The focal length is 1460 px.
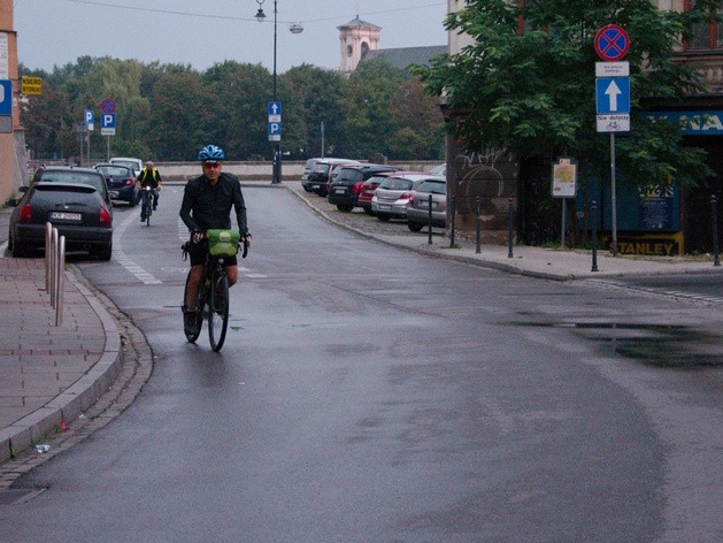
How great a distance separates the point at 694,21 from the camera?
28986 millimetres

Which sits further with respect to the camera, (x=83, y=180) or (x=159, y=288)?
(x=83, y=180)

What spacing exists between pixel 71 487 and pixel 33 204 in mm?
18353

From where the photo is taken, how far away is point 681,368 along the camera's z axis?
37.6 ft

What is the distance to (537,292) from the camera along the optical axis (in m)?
19.6

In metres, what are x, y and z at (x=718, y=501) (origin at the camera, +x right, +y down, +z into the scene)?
(1.64, 1.05, 6.69)

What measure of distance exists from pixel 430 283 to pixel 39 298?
6.07 metres

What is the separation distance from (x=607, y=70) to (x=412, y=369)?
44.4 ft

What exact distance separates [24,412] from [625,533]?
4428 millimetres

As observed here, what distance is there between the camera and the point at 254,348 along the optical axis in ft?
43.6

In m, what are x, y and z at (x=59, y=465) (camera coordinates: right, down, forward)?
(-1.66, 1.06, 7.98)

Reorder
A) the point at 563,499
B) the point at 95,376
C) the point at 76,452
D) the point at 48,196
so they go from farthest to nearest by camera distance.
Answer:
the point at 48,196
the point at 95,376
the point at 76,452
the point at 563,499

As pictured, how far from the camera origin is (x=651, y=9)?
2866cm

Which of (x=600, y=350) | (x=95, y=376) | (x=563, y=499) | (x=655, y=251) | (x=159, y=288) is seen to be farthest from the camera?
(x=655, y=251)

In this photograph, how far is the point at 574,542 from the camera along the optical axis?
19.6 feet

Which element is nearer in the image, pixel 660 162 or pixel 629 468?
pixel 629 468

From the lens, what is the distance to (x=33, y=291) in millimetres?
18426

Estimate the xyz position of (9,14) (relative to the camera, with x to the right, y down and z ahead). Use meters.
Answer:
(-13.53, -9.88, 55.77)

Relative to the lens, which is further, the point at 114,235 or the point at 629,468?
the point at 114,235

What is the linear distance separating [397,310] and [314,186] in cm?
4320

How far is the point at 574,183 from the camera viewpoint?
2779 cm

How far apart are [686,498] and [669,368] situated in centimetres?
480

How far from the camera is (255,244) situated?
31.2 metres
